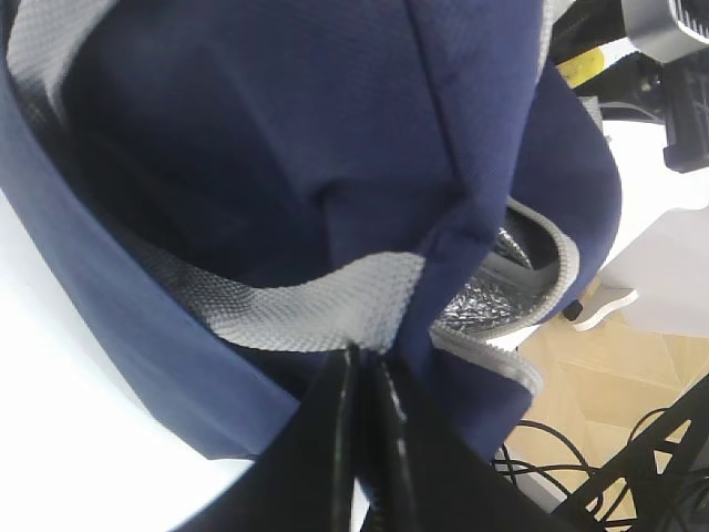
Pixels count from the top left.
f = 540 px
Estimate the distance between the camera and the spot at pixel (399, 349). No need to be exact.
10 cm

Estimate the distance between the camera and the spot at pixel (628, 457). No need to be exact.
56 cm

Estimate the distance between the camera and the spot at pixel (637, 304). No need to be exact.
134 cm

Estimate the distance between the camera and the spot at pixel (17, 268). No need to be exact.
23 cm

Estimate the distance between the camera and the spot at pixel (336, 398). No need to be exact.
9 cm

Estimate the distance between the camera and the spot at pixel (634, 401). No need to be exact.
148 cm

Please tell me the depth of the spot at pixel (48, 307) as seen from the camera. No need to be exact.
24 cm

